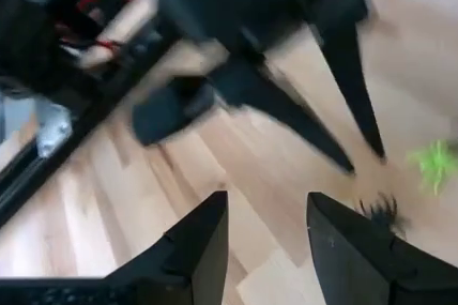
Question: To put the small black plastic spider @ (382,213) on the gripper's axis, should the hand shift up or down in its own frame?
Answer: down

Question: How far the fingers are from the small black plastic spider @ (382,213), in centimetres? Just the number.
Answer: 12.9

